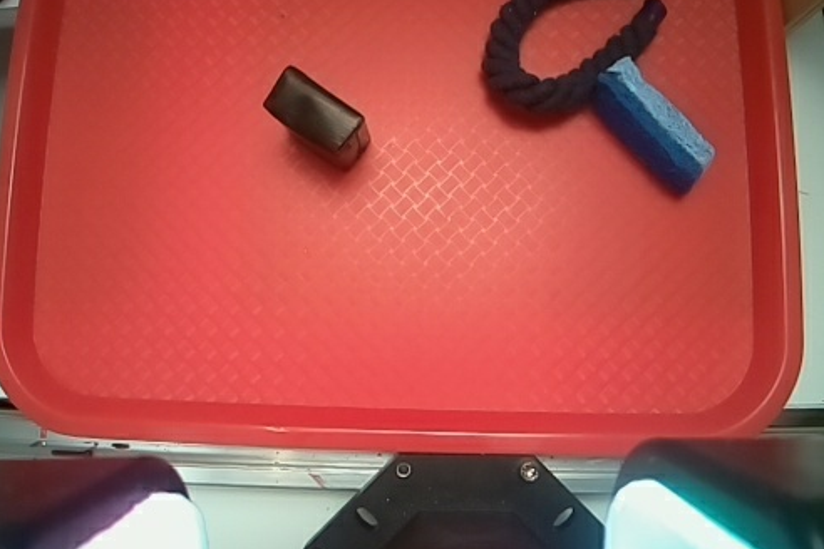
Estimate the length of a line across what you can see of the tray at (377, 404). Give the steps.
Actual size ≈ 41.0 cm
Edges: (0, 170), (793, 170)
Size in the image = 793 - 0 = 793 px
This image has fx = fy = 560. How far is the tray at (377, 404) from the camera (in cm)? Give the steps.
Distance = focal length * actual size / size in the image = 560 * 41.0 / 793 = 29.0 cm
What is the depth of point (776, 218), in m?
0.263
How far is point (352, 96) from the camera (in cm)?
28.6
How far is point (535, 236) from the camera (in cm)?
27.8
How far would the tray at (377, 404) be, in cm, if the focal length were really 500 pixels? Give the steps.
Distance = focal length * actual size / size in the image = 500 * 41.0 / 793 = 25.9 cm
